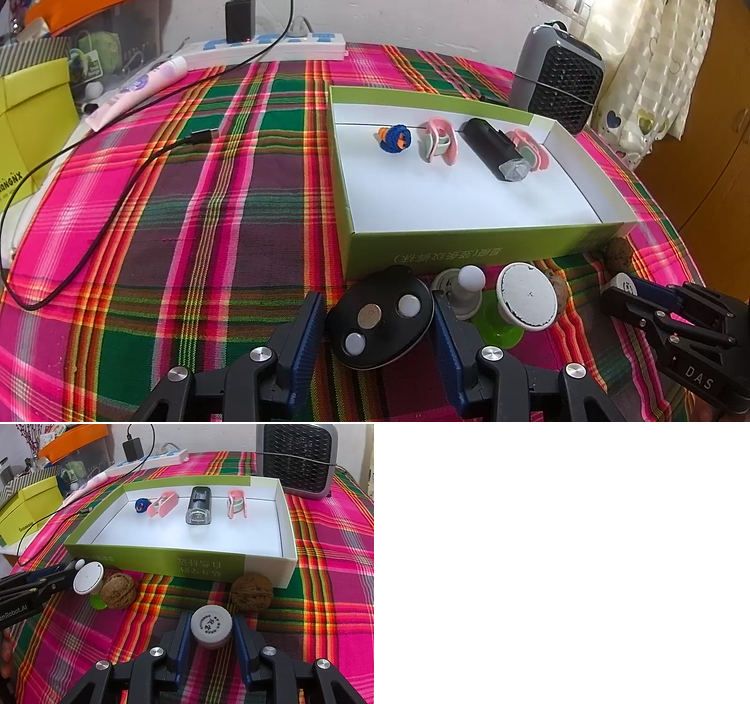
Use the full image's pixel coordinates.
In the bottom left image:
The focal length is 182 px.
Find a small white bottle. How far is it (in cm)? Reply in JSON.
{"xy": [211, 627], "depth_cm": 11.0}
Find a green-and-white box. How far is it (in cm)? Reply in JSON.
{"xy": [159, 558], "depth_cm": 14.1}
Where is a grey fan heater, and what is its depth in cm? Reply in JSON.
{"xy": [296, 457], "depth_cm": 18.3}
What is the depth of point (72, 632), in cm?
13.0
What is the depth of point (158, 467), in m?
0.389
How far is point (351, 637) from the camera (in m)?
0.104
